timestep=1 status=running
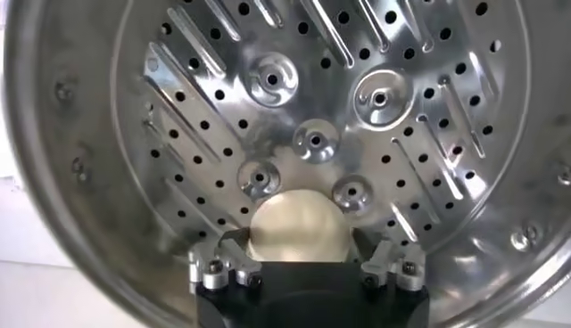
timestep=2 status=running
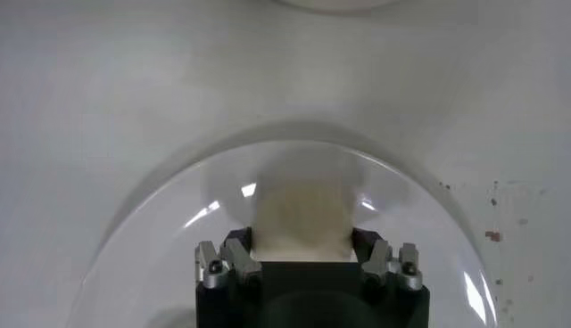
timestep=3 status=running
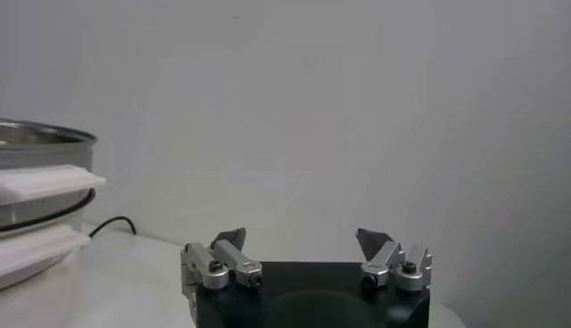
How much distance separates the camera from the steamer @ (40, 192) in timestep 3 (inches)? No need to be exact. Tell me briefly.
Roughly 9 inches from the viewpoint.
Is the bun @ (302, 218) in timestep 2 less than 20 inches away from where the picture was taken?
yes
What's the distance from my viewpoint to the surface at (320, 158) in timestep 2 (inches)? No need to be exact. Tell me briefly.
The camera is 9 inches from the surface at (320, 158) in timestep 2.
